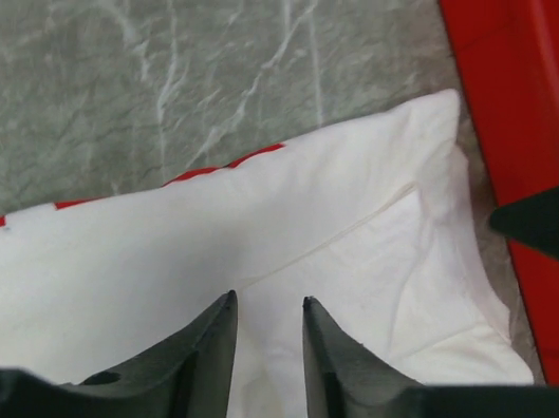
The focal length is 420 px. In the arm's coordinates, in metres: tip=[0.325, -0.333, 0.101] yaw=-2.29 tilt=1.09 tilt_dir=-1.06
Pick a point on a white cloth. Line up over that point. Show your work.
White cloth: at (349, 216)
Going straight down, the gripper lands at: (187, 303)
Error right in the image ≈ 0.105 m
Error up in the image ≈ 0.059 m
Image right, in the arm's axes = (cos(yaw), sin(yaw)) = (cos(-2.29), sin(-2.29)) = (-0.659, -0.752)
Image up, in the arm's axes = (-sin(yaw), cos(yaw)) = (0.752, -0.659)
Move = error right * image right + error up * image up = 0.105 * (-0.659, -0.752) + 0.059 * (0.752, -0.659) = (-0.025, -0.118) m
Target = tip + move = (0.325, -0.333) + (-0.025, -0.118) = (0.300, -0.451) m
Length of the move = sqrt((-0.025)^2 + (-0.118)^2) = 0.121 m
Lined up to begin with (within 0.02 m)? 0.121 >= 0.02, so no
